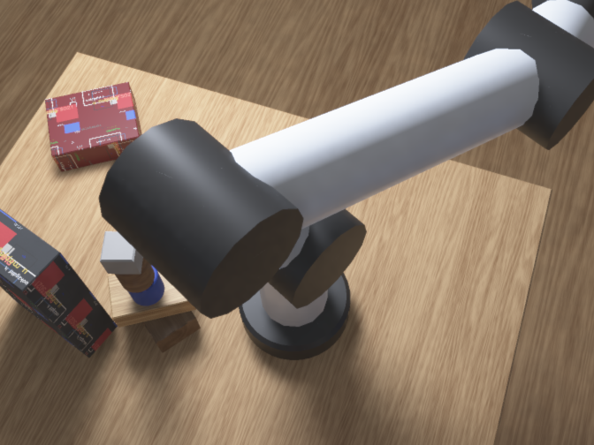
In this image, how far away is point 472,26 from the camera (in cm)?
172.6

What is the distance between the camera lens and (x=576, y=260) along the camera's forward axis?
141.7cm

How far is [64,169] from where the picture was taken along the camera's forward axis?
0.742 m

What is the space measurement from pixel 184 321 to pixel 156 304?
0.108ft

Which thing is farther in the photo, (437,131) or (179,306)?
(179,306)

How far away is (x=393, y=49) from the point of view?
1696mm

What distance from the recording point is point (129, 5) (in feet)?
5.859

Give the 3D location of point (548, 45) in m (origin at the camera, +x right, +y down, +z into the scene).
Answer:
(0.181, -0.128, 0.487)

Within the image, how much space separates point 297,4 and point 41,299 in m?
1.408

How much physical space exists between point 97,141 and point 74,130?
30 mm

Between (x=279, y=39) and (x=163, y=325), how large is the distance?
1.228m

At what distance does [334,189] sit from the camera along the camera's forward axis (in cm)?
40.9

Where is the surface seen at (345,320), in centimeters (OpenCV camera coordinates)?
(4.4, 9.0, 62.6)

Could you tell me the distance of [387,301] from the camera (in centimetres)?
66.5

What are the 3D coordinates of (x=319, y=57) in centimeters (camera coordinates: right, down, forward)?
(5.6, -40.7, 169.0)

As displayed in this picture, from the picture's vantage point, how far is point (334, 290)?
63.4 cm

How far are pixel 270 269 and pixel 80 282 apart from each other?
8.62 inches

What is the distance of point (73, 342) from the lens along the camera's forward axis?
0.605 meters

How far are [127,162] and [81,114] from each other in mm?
398
